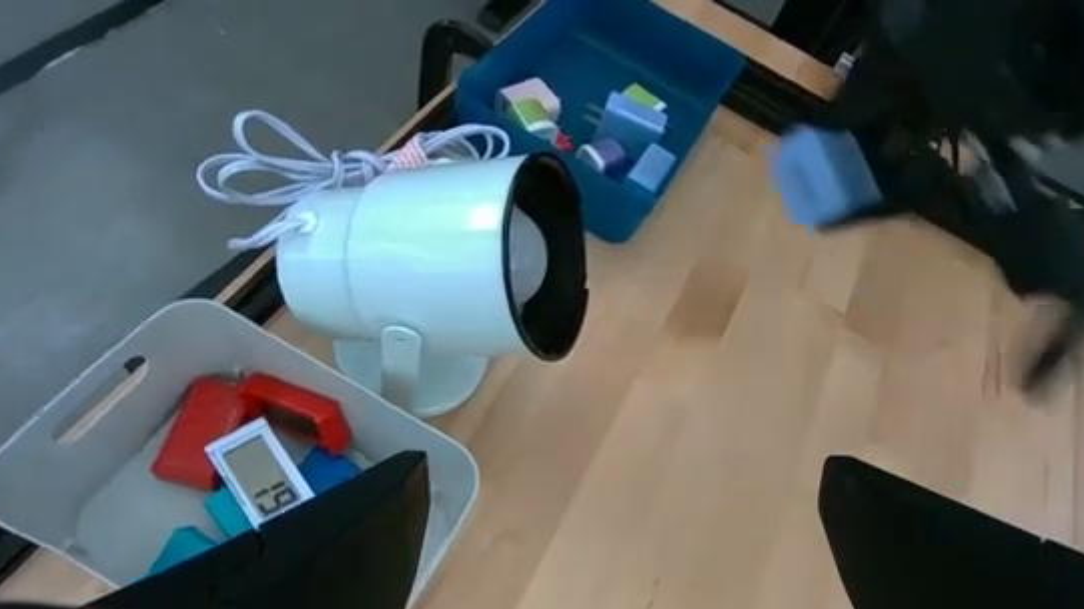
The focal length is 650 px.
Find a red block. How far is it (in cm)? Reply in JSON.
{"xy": [211, 417], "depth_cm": 37.7}
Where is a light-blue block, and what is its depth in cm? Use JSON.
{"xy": [818, 161], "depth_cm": 35.3}
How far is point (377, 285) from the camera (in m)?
0.330
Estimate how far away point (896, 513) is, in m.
0.084
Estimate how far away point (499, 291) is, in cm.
30.4
